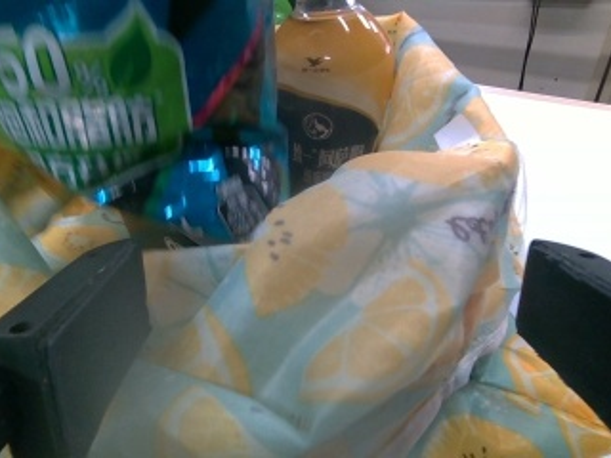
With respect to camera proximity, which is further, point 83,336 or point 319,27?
point 319,27

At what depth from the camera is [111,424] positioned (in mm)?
77

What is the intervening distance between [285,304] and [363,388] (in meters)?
0.025

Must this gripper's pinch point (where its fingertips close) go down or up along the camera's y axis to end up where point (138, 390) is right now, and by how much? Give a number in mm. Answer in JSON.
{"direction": "down", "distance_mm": 26}

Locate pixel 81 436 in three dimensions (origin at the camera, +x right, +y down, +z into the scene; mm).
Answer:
(-34, 31, 61)

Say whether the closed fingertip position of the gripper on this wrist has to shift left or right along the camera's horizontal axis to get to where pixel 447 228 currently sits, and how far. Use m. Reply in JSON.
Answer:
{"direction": "right", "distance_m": 0.023}

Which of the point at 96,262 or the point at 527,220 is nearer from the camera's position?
the point at 96,262

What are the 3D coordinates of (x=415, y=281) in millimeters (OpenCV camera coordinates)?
(22, 11, 84)

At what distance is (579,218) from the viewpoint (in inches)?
10.57

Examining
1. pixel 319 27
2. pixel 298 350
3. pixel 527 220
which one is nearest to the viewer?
pixel 298 350

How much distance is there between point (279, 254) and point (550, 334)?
0.058 m

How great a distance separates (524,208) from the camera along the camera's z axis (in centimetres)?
27.2

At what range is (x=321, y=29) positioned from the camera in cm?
16.9

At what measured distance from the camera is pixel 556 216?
0.273 meters

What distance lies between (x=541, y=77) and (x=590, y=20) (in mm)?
193

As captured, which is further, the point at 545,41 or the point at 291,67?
the point at 545,41

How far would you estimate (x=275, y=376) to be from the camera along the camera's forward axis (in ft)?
0.273

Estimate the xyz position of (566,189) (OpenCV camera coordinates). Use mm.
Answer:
(182, -27, 295)

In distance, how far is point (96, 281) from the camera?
6.8 cm

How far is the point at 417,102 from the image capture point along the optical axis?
0.168 m

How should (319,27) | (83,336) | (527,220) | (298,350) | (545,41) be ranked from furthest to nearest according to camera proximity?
(545,41), (527,220), (319,27), (298,350), (83,336)

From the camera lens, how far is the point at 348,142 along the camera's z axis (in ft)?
0.619

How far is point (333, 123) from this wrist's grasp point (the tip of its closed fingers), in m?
0.089

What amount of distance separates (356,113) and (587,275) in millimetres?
122

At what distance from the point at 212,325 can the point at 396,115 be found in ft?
0.418

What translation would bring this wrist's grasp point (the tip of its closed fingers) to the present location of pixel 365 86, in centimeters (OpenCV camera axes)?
(2.0, -6.6, 6.2)

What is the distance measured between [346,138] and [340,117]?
0.010 metres
